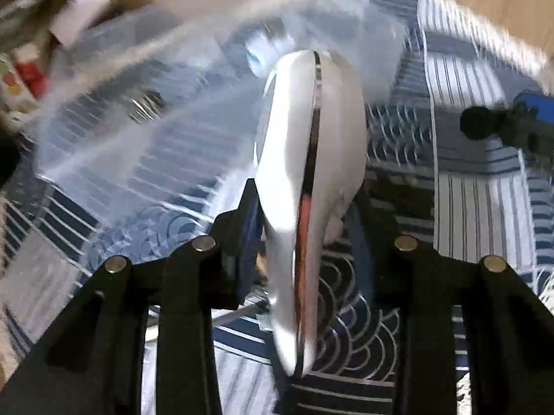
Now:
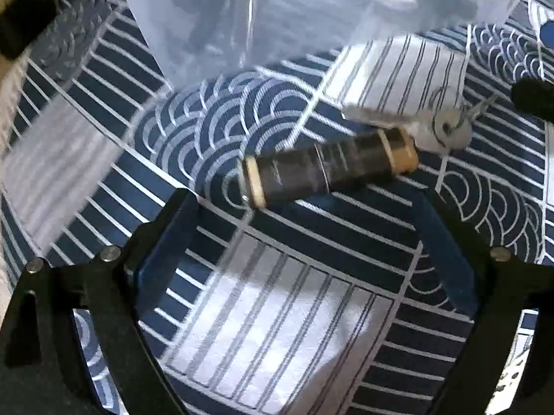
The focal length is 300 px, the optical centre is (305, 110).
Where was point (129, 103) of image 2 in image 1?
[78, 237]
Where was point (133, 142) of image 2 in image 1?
[87, 266]
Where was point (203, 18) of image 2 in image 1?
[104, 183]
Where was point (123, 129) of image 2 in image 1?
[78, 257]
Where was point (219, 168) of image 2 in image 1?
hidden
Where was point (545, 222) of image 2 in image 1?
hidden
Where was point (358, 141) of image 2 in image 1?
hidden
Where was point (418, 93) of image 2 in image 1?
hidden
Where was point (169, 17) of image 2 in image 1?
[82, 186]
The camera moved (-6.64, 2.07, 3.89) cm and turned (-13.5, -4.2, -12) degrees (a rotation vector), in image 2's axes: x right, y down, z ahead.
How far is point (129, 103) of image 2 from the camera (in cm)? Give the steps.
Match in image 1: (78, 237)
Lens distortion: too large to triangulate
Depth ≈ 13.8 cm
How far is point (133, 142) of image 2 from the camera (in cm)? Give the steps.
Match in image 1: (87, 266)
Lens distortion: too large to triangulate
Depth ≈ 12.8 cm
